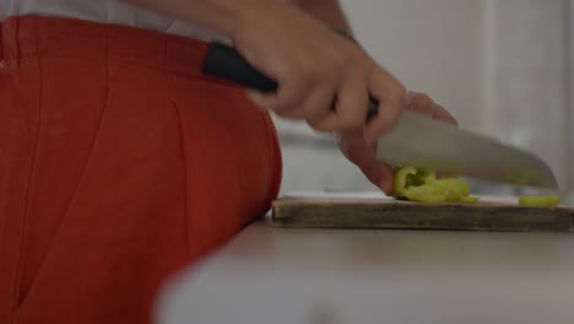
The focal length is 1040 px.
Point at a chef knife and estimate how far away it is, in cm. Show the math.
Location: (413, 136)
Edge pixels: (205, 60), (556, 185)
Apparent span = sqrt((556 - 205)**2 + (185 - 60)**2) = 373 px
True span ~ 32.4 cm
Distance from the camera = focal length * true span / apparent span = 1040 * 32.4 / 373 = 90.3 cm
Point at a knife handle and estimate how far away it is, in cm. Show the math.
Location: (247, 73)
Edge pixels: (205, 58), (375, 114)
Apparent span = sqrt((375 - 205)**2 + (114 - 58)**2) = 179 px
True span ~ 13.4 cm
Distance from the camera = focal length * true span / apparent span = 1040 * 13.4 / 179 = 77.9 cm
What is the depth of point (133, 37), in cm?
81.2
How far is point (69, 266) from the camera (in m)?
0.75
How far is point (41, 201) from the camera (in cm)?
75.3
